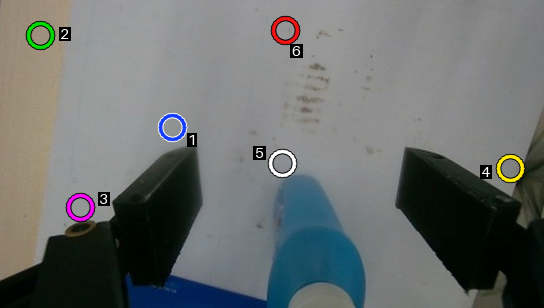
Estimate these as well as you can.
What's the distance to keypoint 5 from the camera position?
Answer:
29.8 cm.
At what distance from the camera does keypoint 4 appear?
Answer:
29.1 cm.
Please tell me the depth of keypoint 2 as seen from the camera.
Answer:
30.0 cm.
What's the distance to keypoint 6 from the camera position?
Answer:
28.3 cm.
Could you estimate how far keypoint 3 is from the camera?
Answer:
31.0 cm.
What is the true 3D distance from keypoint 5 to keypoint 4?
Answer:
24.0 cm.
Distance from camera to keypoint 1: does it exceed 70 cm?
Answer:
No.
